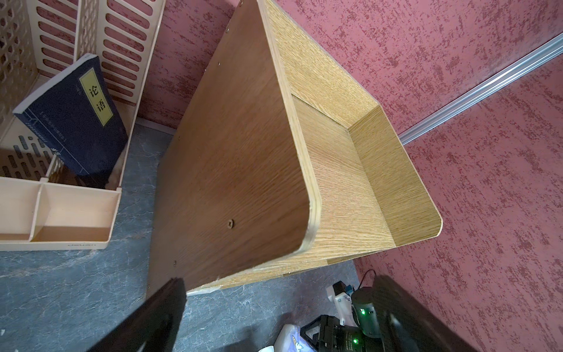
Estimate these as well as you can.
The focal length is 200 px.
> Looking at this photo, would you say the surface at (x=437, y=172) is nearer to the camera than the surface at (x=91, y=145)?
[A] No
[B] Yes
[A]
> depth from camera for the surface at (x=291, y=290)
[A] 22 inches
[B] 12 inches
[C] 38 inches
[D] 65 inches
[A]
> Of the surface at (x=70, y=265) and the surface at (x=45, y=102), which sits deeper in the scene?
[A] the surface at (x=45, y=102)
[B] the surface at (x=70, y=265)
[B]
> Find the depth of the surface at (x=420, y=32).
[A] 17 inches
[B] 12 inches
[A]
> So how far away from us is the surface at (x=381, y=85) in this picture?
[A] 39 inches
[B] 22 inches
[B]
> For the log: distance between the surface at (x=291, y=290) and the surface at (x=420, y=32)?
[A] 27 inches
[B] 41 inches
[A]
